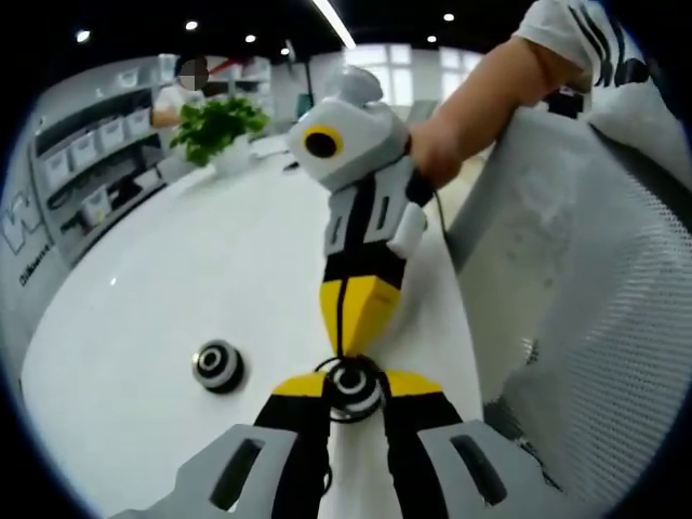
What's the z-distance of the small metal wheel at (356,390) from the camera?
It's 11.3 cm away.
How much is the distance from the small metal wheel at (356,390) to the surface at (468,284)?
About 18.5 cm, straight-line.
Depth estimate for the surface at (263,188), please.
Estimated at 48.3 cm.
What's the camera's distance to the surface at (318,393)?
The camera is 8.5 cm from the surface at (318,393).
